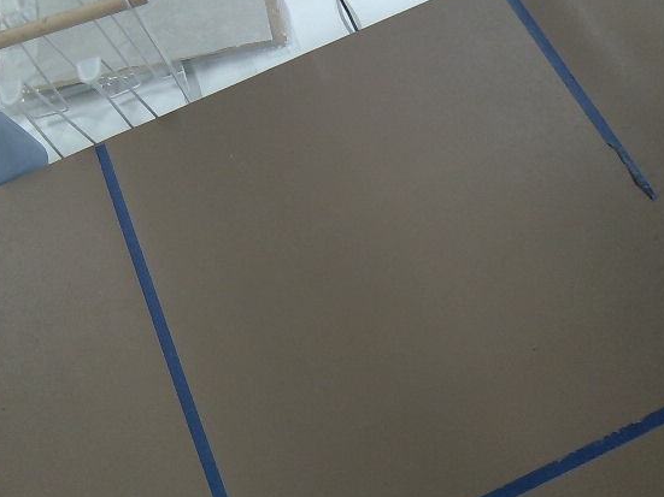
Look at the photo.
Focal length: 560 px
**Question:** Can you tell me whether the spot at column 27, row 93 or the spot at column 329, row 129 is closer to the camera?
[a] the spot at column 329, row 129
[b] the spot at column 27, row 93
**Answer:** [a]

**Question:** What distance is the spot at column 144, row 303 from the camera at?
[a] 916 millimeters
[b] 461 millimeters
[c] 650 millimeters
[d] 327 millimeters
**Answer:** [b]

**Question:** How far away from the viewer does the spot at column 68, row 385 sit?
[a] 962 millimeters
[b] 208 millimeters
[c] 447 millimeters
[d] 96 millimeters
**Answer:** [c]

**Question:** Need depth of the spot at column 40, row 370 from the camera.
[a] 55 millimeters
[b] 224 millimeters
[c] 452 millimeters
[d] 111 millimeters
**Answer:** [c]

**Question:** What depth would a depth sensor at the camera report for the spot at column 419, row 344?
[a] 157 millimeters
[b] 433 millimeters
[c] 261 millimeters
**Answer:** [b]

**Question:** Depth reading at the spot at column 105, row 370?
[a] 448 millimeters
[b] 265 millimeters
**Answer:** [a]

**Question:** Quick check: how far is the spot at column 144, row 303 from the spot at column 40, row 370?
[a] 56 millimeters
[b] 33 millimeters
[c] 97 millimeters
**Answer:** [c]

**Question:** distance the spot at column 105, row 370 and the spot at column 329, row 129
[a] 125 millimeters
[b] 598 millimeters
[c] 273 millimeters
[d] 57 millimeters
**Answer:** [c]

